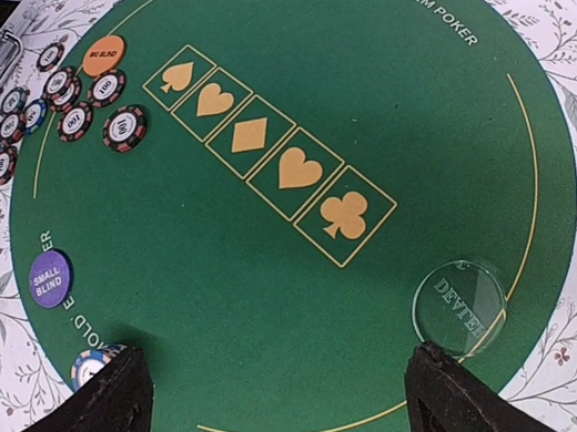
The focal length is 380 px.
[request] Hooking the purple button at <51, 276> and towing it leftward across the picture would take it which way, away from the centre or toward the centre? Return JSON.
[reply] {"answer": "away from the centre"}
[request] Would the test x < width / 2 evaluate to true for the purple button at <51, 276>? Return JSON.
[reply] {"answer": "yes"}
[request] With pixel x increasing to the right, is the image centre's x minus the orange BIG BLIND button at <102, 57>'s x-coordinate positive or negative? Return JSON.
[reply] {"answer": "positive"}
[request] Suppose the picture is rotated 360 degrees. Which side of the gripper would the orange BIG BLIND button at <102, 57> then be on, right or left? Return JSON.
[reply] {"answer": "left"}
